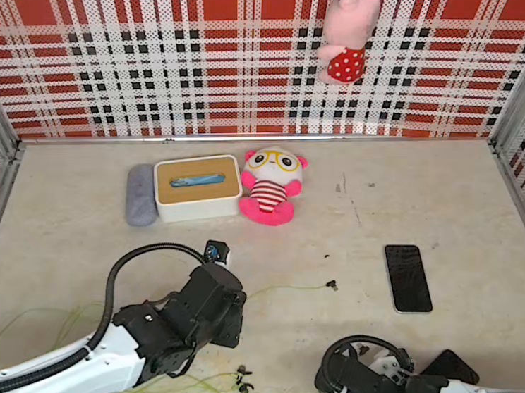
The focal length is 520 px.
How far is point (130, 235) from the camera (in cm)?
108.1
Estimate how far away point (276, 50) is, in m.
1.104
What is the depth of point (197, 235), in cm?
107.2
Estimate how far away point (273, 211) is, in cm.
104.3
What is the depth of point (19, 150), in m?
1.254
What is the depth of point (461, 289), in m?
0.984
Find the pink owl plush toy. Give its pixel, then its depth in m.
(273, 176), 1.081 m
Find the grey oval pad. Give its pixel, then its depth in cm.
(142, 210), 106.8 cm
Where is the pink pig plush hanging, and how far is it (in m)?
(351, 16), 0.927 m
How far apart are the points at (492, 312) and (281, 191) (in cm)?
45.3
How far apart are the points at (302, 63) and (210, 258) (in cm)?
57.9
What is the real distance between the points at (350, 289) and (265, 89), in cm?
49.0
